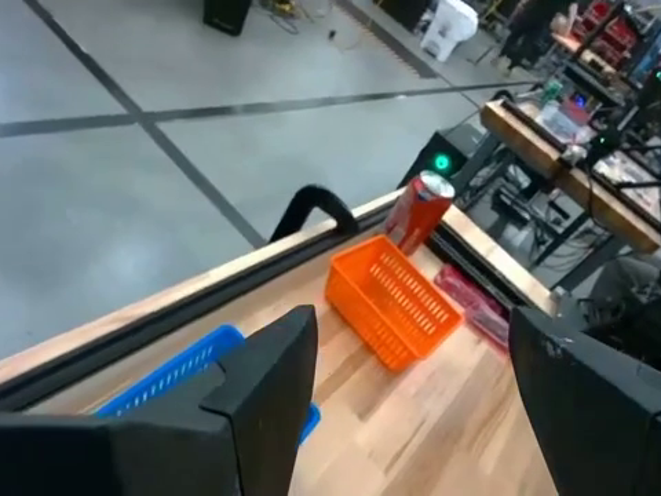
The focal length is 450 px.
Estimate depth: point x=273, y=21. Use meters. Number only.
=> 3.65
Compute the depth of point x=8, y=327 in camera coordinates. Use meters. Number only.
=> 1.23
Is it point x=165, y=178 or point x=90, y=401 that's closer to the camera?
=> point x=90, y=401
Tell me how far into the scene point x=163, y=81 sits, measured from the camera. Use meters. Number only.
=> 2.36
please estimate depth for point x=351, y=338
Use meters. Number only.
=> 0.52
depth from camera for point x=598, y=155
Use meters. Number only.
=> 1.50
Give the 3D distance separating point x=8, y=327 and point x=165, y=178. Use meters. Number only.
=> 0.82
